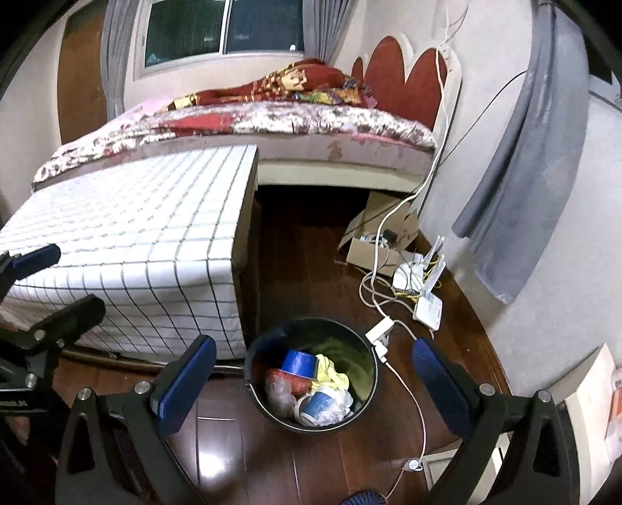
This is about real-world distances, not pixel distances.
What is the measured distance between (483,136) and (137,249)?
1031 millimetres

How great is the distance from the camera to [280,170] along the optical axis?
81.0cm

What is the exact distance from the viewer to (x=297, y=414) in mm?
433

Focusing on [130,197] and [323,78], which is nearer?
[130,197]

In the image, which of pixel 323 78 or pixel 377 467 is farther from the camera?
pixel 323 78

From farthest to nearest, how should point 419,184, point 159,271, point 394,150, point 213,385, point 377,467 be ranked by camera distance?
1. point 419,184
2. point 394,150
3. point 213,385
4. point 377,467
5. point 159,271

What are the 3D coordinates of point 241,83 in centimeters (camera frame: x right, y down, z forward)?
(-63.2, -162.3, 157.4)

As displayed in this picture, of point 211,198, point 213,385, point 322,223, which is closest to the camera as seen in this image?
point 211,198

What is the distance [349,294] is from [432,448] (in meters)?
0.602

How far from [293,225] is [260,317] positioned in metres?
0.530

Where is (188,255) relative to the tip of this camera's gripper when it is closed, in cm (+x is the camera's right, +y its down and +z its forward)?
(-16.4, -5.2, 15.3)

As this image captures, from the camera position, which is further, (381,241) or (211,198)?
(381,241)

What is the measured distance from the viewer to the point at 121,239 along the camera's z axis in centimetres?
29.8

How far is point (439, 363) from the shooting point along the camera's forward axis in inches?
3.31

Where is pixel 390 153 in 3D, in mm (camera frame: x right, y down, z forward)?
(296, -443, 815)

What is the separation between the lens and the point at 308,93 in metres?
1.224

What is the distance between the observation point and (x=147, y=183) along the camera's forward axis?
0.451m

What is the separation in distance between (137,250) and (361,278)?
782mm

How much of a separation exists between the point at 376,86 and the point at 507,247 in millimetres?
1378

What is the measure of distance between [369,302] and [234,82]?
82.64 inches

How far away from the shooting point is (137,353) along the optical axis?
0.428 metres

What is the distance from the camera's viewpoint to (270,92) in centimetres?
127.4

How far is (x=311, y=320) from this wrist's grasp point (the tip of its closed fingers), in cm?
35.8

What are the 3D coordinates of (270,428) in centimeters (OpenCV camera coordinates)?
(-10.7, 40.3, 49.4)

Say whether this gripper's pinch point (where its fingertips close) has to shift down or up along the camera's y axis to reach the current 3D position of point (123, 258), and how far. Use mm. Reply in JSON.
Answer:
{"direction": "up", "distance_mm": 51}

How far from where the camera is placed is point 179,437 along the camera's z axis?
423 mm

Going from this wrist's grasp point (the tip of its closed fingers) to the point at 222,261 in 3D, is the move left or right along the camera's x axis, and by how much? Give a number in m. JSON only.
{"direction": "left", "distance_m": 0.115}
